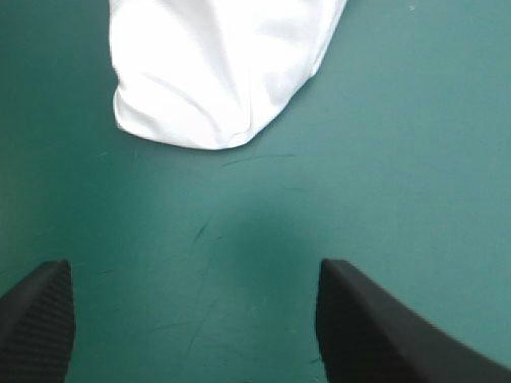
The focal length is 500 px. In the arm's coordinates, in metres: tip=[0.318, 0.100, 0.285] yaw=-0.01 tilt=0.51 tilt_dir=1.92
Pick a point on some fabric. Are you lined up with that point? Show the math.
Fabric: pixel (221, 27)
Going straight down, the gripper lands at: (247, 252)
Error right in the image: about -0.014 m
Error up in the image: about 0.137 m
Image right, in the arm's axes = (cos(yaw), sin(yaw)) = (cos(-0.01), sin(-0.01)) = (1.000, -0.010)
Image up, in the arm's axes = (-sin(yaw), cos(yaw)) = (0.010, 1.000)
Move = error right * image right + error up * image up = -0.014 * (1.000, -0.010) + 0.137 * (0.010, 1.000) = (-0.013, 0.137) m
New position = tip + move = (0.318, 0.100) + (-0.013, 0.137) = (0.305, 0.237) m
Length of the move = sqrt((-0.013)^2 + 0.137^2) = 0.138 m
Lined up (within 0.02 m)? 0.138 >= 0.02, so no
